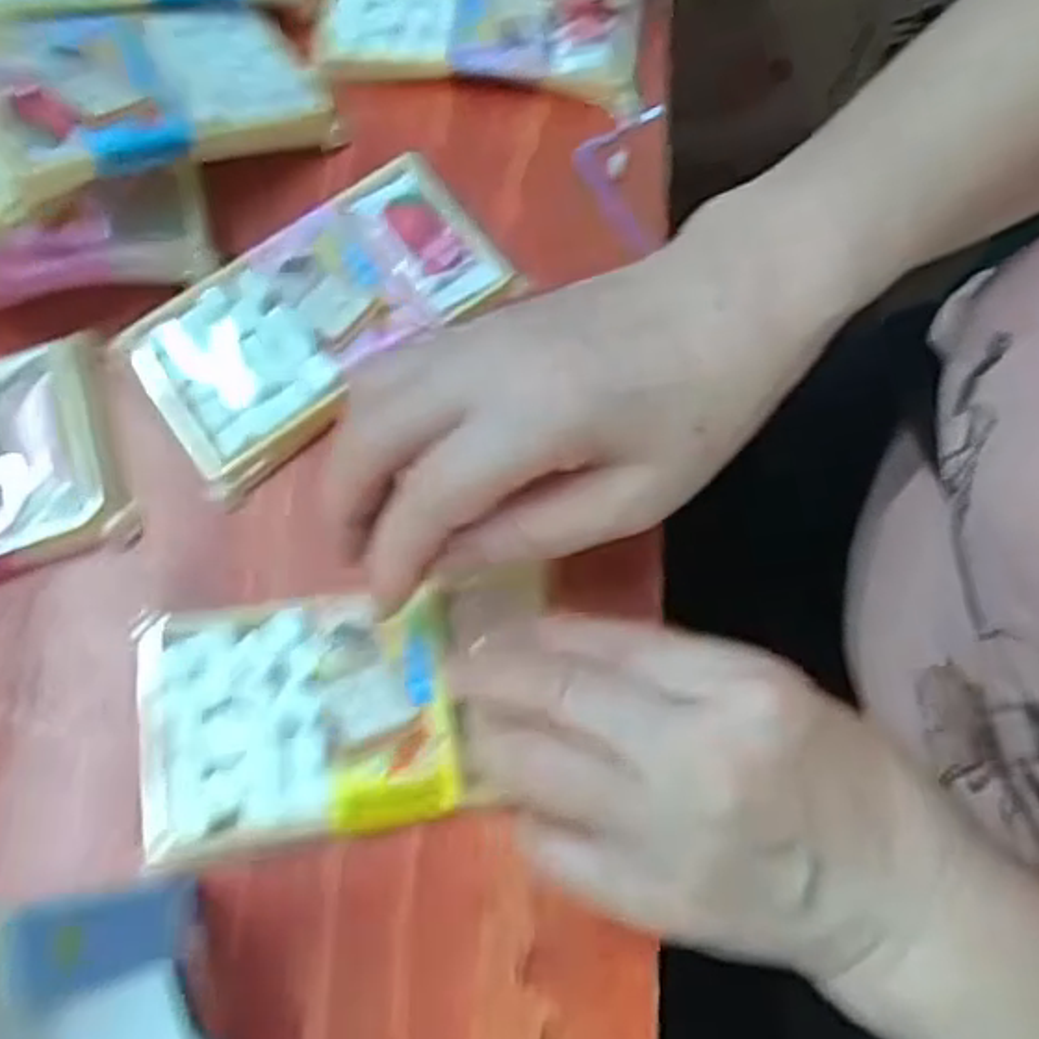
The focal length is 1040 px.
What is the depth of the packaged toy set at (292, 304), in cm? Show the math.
Opposite edges: (162, 423), (471, 216)
Actual size ≈ 13.5 cm
Size in the image = √((471 − 162)² + (423 − 216)²) = 372 px
Depth = focal length × actual size / size in the image = 1040 × 13.5 / 372 = 37.7 cm
